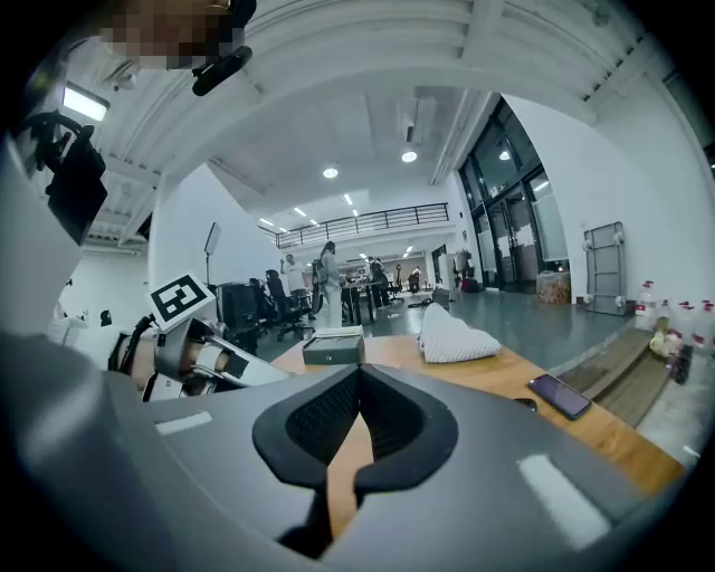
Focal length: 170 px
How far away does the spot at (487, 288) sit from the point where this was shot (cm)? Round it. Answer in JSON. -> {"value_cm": 457}
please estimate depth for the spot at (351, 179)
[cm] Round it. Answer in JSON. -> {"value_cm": 602}
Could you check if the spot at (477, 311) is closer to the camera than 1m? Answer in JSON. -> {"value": false}
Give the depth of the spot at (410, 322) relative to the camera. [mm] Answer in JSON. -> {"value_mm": 2757}
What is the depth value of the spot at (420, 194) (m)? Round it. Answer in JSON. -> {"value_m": 6.16}
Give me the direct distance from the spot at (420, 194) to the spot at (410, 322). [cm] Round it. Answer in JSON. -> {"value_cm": 565}
